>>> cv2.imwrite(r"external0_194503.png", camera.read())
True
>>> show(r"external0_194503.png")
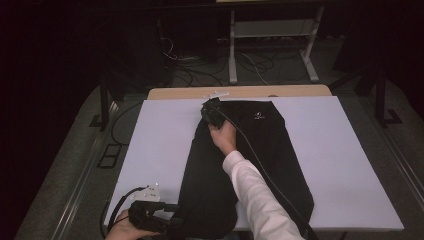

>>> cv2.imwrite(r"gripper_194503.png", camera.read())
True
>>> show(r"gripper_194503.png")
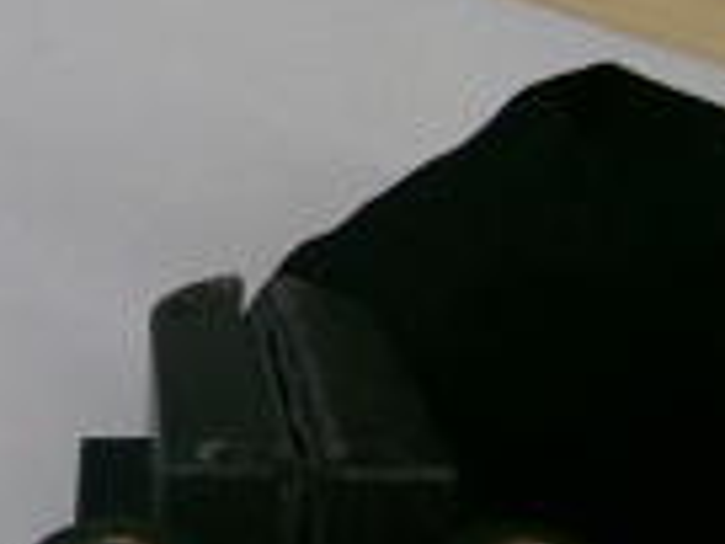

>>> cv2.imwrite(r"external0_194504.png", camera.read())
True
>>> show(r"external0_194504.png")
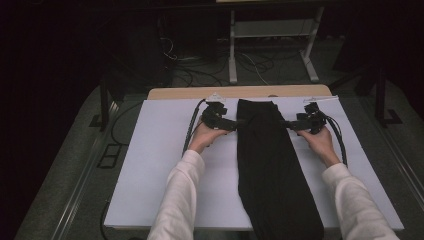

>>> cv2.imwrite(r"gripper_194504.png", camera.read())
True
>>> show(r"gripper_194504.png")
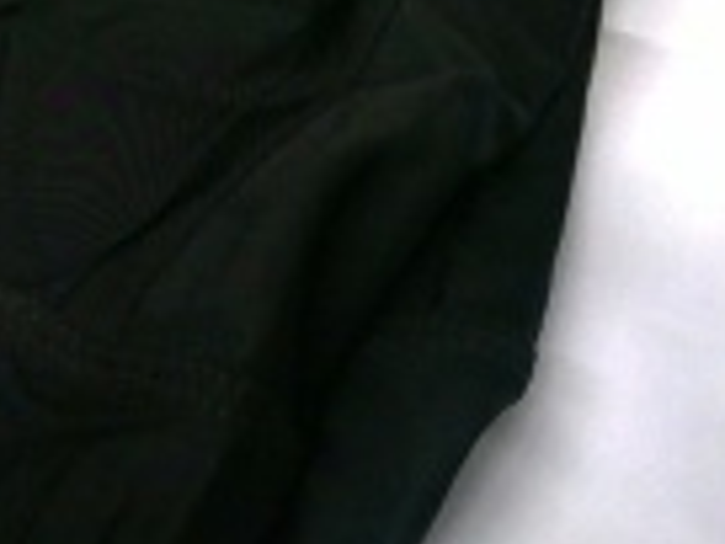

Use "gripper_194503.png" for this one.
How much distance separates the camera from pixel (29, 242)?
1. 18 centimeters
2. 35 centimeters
1.
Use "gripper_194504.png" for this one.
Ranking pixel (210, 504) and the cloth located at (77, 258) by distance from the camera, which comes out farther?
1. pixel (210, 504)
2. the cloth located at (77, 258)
2.
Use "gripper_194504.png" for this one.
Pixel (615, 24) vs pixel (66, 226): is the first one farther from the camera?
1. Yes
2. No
1.
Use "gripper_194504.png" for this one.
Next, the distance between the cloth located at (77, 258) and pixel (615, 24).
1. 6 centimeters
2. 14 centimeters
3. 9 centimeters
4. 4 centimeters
3.
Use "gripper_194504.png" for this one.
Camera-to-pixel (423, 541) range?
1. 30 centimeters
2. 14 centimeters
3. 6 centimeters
2.
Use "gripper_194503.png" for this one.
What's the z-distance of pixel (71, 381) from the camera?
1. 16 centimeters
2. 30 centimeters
1.
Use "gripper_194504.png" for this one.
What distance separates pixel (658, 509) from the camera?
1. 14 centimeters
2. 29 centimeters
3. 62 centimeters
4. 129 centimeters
1.
